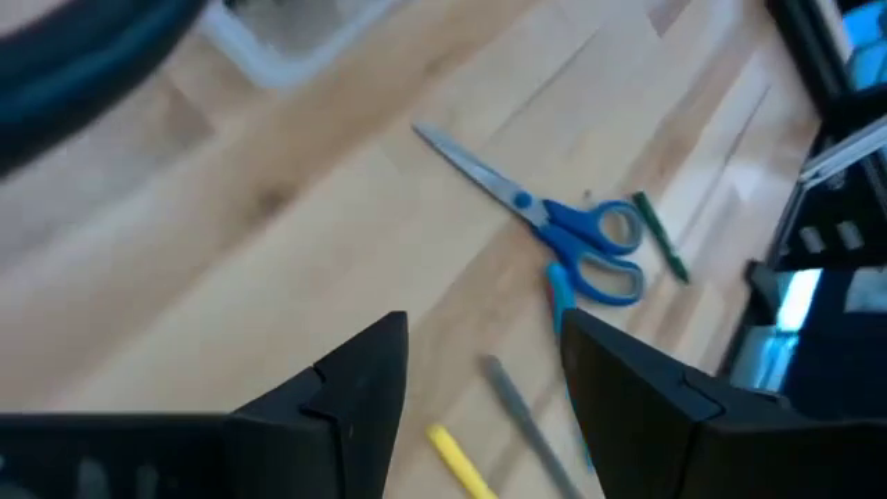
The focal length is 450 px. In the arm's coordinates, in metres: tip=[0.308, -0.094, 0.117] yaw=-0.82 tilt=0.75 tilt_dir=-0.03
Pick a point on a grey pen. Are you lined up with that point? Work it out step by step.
Grey pen: pixel (513, 402)
Spot straight below the gripper: (324, 329)
Error right in the image ≈ 0.113 m
Error up in the image ≈ -0.042 m
Image right, in the arm's axes = (cos(yaw), sin(yaw)) = (cos(-0.82), sin(-0.82)) = (0.682, -0.731)
Image up, in the arm's axes = (-sin(yaw), cos(yaw)) = (0.731, 0.682)
Move = error right × image right + error up × image up = 0.113 × (0.682, -0.731) + (-0.042) × (0.731, 0.682) = (0.046, -0.111) m
New position = tip + move = (0.308, -0.094) + (0.046, -0.111) = (0.354, -0.205) m
Distance to move = √(0.046² + (-0.111)²) = 0.120 m
Lined up (within 0.02 m)? 0.120 ≥ 0.02, so no
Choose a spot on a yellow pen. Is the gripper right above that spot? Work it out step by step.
Yellow pen: pixel (453, 456)
Spot straight below the gripper: (324, 329)
Error right in the image ≈ 0.069 m
Error up in the image ≈ -0.066 m
Image right, in the arm's axes = (cos(yaw), sin(yaw)) = (cos(-0.82), sin(-0.82)) = (0.682, -0.731)
Image up, in the arm's axes = (-sin(yaw), cos(yaw)) = (0.731, 0.682)
Move = error right × image right + error up × image up = 0.069 × (0.682, -0.731) + (-0.066) × (0.731, 0.682) = (-0.001, -0.095) m
New position = tip + move = (0.308, -0.094) + (-0.001, -0.095) = (0.307, -0.189) m
Distance to move = √((-0.001)² + (-0.095)²) = 0.095 m
Lined up (within 0.02 m)? 0.095 ≥ 0.02, so no
